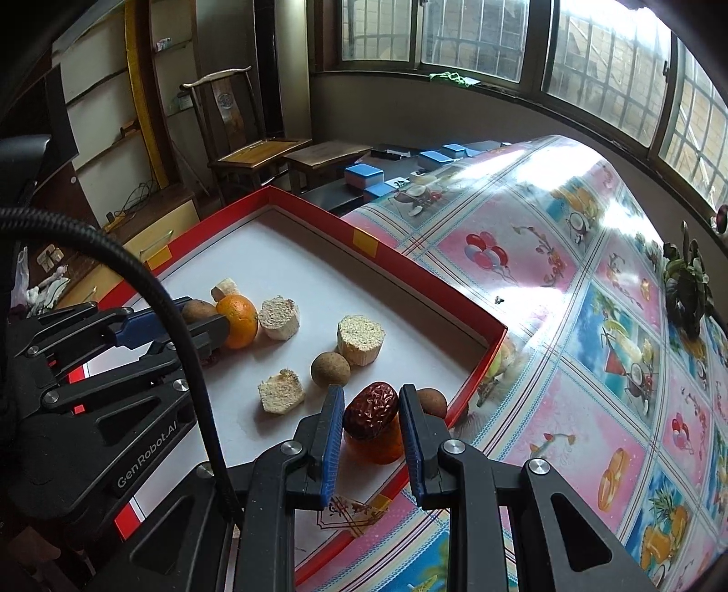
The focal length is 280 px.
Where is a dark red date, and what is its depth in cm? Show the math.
Pixel: (375, 405)
Edges: (348, 433), (393, 388)
Span in the image = √((393 − 348)² + (433 − 388)²) = 64 px
Actual span ≈ 2.7 cm
Distance from the camera = focal length × actual span / span in the image = 280 × 2.7 / 64 = 11.8 cm
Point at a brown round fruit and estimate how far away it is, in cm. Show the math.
Pixel: (330, 369)
Edges: (311, 372), (350, 366)
Span in the image = √((350 − 311)² + (372 − 366)²) = 39 px
Actual span ≈ 2.3 cm
Distance from the camera = focal length × actual span / span in the image = 280 × 2.3 / 39 = 16.5 cm
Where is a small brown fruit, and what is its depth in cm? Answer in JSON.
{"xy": [195, 311], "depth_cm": 13.9}
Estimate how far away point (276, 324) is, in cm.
16.8
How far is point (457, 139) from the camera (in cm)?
108.3
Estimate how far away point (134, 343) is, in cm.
11.0
